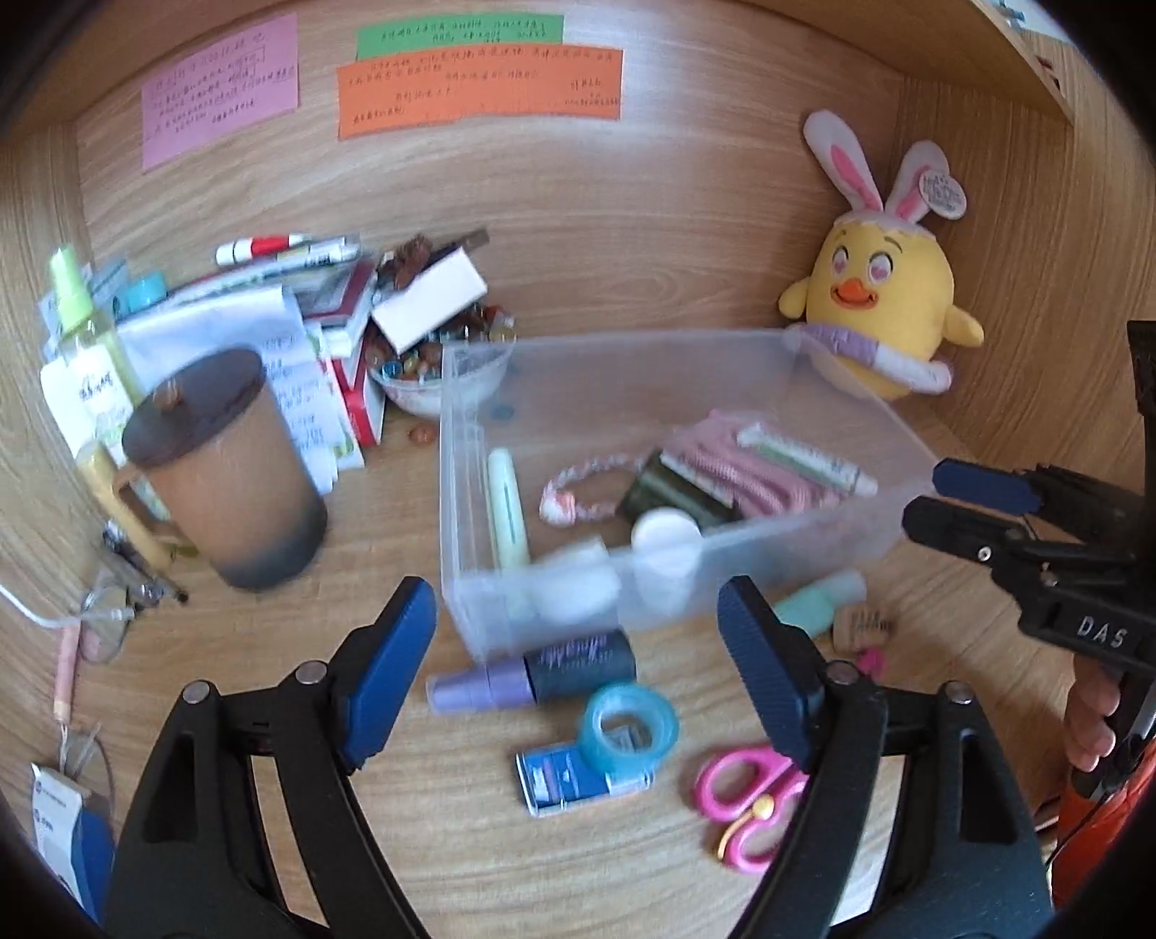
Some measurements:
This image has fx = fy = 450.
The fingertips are 8.0 cm off the work surface.
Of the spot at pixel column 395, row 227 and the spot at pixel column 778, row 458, the spot at pixel column 778, row 458 is lower.
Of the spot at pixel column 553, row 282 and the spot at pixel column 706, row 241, the spot at pixel column 553, row 282 is lower.
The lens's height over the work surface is 19.6 cm.
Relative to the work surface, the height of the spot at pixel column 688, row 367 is 4.9 cm.
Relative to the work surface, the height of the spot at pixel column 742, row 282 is 6.5 cm.
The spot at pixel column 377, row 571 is 0.0 cm above the work surface.
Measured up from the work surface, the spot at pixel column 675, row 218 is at 12.4 cm.
